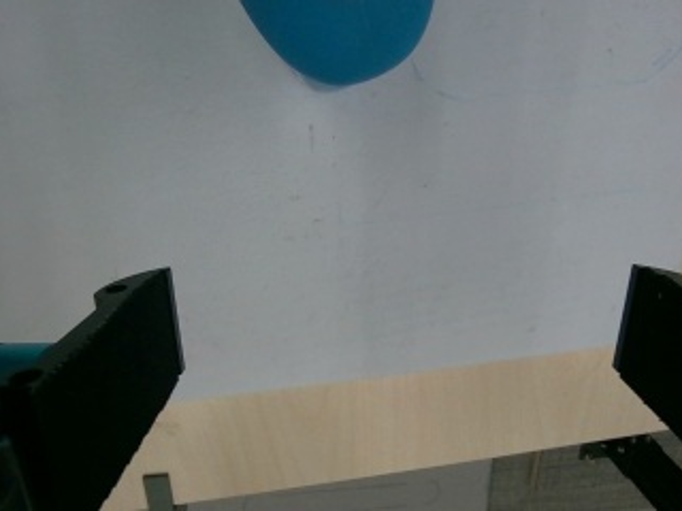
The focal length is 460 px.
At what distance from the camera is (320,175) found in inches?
11.48

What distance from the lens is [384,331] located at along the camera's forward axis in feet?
1.100

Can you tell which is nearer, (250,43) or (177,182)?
(250,43)

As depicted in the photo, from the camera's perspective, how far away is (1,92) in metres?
0.258

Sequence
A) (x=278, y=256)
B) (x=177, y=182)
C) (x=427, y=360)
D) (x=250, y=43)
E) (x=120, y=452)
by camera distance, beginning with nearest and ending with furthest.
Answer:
(x=120, y=452) → (x=250, y=43) → (x=177, y=182) → (x=278, y=256) → (x=427, y=360)

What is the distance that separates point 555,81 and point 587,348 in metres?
0.205

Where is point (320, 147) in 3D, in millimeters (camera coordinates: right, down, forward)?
(-12, -66, 286)

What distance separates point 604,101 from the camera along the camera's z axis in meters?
0.293

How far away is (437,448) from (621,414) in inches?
6.73

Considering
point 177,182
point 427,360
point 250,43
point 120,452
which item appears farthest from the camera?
point 427,360

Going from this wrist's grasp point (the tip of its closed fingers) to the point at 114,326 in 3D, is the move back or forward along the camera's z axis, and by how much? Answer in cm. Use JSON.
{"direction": "back", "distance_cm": 3.6}

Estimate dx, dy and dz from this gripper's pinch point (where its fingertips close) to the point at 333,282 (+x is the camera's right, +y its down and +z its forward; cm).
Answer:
(-1.5, 1.2, 20.5)

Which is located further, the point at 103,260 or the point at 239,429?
the point at 239,429

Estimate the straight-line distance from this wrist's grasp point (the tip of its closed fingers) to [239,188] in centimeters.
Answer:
19.7

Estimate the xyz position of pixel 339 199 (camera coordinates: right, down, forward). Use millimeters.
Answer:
(-1, -36, 298)

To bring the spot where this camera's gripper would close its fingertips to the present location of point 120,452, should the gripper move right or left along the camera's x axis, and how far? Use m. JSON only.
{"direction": "left", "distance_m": 0.047}

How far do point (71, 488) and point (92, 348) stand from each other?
0.019 meters

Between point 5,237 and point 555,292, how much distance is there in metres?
0.370

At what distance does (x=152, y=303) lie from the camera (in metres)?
0.090

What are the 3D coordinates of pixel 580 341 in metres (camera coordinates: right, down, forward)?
(0.187, 0.067, 0.357)

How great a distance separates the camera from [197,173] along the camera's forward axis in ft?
0.929

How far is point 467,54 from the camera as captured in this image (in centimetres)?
27.5

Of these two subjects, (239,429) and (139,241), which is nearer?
(139,241)

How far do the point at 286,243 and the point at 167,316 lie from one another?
0.209m

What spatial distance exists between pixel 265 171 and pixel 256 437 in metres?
0.218

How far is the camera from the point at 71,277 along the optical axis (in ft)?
0.978

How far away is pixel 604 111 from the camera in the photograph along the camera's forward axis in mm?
296
